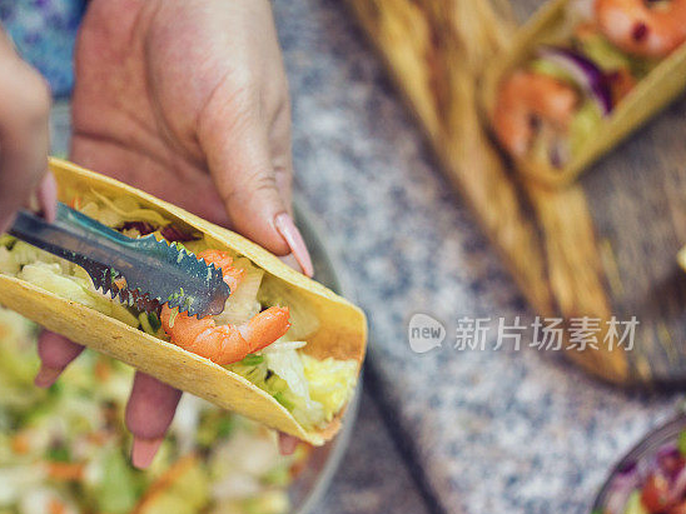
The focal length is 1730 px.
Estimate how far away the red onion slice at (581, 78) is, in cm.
65.9
